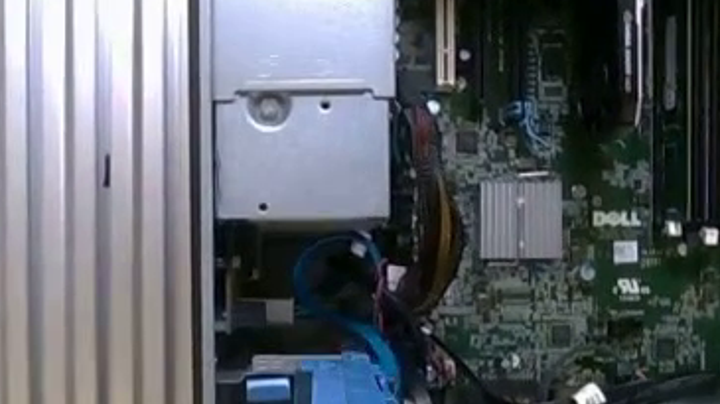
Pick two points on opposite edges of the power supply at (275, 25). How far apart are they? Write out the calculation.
Physical size: about 6.5 cm
Endpoints: (210, 25), (393, 25)
Size in pixels = 393 - 210 = 183 px
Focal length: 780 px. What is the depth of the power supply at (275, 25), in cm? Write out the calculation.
Depth = focal length * physical size / size in pixels = 780 * 6.5 / 183 = 27.7 cm
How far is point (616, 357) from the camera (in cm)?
42.5
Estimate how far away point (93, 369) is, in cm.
44.6
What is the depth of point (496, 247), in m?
0.416
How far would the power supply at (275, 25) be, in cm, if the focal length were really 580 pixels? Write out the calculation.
Depth = focal length * physical size / size in pixels = 580 * 6.5 / 183 = 20.6 cm
